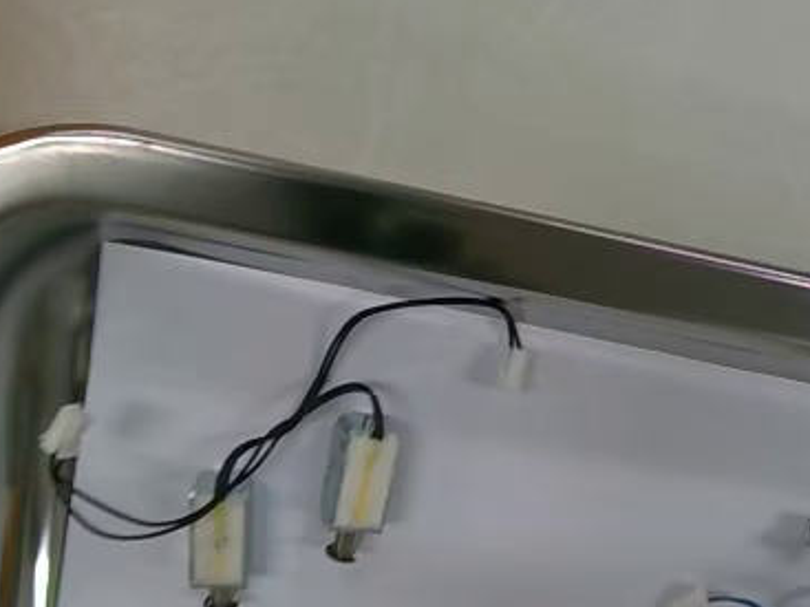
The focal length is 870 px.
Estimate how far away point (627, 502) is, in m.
0.183
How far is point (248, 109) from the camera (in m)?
0.155
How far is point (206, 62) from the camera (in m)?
0.153
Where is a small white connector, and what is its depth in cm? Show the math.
Position in the image: (62, 438)
Edge pixels: (53, 458), (74, 404)
Span in pixels = sqrt((74 - 53)^2 + (458 - 404)^2) = 58 px
Physical span ≈ 1.1 cm
Depth = focal length * physical span / span in pixels = 870 * 1.1 / 58 = 16.5 cm
